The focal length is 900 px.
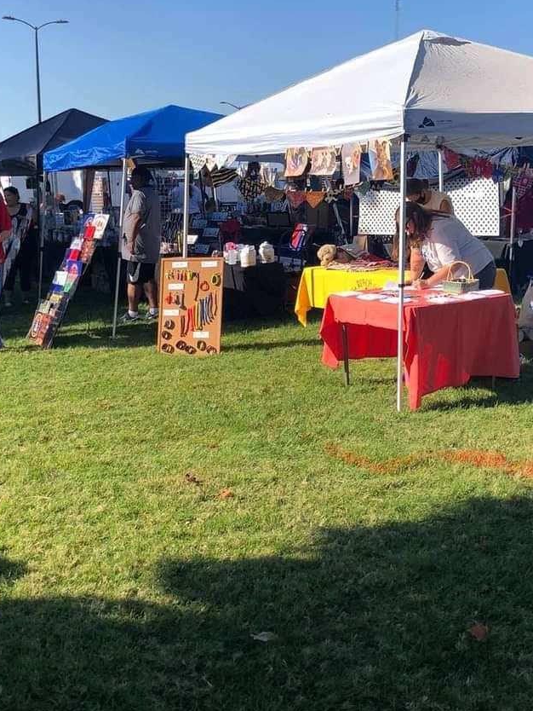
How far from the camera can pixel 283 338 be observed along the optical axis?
9.76 meters

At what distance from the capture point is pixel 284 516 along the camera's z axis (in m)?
4.56

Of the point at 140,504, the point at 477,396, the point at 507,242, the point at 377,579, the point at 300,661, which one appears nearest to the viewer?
the point at 300,661

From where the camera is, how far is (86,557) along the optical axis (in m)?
4.06

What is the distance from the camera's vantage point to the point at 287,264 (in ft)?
39.7

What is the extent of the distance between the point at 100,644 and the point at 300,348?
6060 millimetres

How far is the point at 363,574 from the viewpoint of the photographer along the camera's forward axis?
12.8 ft

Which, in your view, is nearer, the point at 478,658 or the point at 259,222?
the point at 478,658

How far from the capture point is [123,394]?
7263 mm

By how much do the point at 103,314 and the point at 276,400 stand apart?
5.35m

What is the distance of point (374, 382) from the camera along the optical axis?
7.60m

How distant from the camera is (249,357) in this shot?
8.80m

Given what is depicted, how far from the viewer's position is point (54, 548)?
13.6 feet

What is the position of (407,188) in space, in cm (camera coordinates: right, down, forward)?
(120, -142, 771)

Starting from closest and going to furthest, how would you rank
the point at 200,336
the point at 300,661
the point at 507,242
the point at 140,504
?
the point at 300,661 < the point at 140,504 < the point at 200,336 < the point at 507,242

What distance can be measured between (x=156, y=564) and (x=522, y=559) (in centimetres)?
160

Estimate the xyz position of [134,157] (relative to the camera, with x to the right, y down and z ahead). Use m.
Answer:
(-1.57, -2.36, 10.53)

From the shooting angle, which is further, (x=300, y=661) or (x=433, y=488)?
(x=433, y=488)

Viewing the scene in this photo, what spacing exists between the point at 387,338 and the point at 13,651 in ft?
17.2

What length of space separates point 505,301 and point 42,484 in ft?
12.6

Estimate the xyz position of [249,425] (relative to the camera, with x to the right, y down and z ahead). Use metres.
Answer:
(-0.13, 0.48, 6.26)

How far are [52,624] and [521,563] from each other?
2.01 metres
